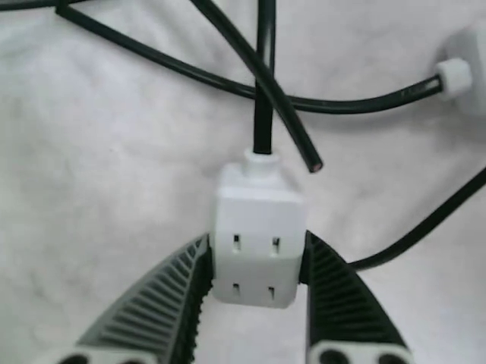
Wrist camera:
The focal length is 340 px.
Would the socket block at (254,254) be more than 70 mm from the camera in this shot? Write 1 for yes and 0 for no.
1
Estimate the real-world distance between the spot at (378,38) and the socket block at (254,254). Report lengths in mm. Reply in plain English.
Estimated: 83 mm.
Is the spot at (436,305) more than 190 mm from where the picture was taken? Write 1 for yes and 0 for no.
0
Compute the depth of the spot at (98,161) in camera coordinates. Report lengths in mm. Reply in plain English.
138 mm or so.
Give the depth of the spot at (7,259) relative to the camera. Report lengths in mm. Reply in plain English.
Close to 153 mm.
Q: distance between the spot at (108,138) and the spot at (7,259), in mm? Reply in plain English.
76 mm or so.
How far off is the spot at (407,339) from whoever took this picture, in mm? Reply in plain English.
Close to 147 mm.
